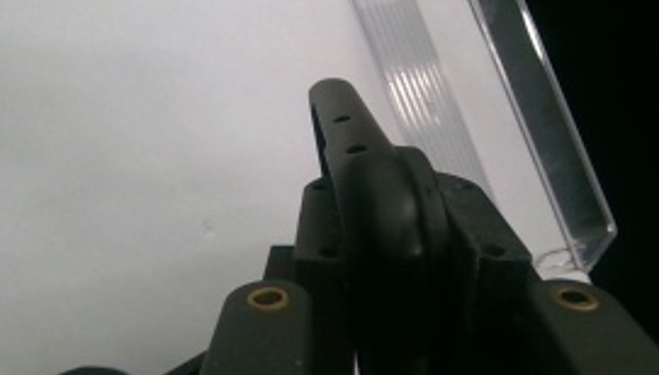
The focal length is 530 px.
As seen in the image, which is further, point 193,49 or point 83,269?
point 193,49

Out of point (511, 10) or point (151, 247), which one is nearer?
point (151, 247)

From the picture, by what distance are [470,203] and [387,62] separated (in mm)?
274

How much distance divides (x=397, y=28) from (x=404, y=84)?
4.7cm

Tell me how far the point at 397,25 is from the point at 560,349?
1.134 ft

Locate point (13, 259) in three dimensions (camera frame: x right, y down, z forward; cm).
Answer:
(-9.2, 2.1, 15.4)

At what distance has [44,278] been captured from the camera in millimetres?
158

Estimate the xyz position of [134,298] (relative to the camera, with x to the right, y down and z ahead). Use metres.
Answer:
(-0.065, 0.037, 0.176)

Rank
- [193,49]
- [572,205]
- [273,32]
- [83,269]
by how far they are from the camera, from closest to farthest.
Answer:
[83,269] → [193,49] → [273,32] → [572,205]

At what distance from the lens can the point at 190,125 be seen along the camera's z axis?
0.218 metres

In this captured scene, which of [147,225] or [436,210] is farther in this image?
[147,225]

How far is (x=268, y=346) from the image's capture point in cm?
6.3

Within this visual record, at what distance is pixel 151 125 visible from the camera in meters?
0.205

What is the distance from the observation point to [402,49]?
375 mm

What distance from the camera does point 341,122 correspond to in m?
0.105

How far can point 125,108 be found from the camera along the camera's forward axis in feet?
0.652

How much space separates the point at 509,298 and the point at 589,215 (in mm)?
322

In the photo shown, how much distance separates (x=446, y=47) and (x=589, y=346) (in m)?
0.395

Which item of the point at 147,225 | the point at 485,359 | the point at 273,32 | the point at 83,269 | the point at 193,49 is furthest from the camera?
the point at 273,32

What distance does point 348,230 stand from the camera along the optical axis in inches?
3.26

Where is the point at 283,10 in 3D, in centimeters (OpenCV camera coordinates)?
(-2.5, -9.5, 29.1)

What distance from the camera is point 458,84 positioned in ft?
1.389

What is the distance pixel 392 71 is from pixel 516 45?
3.99 inches
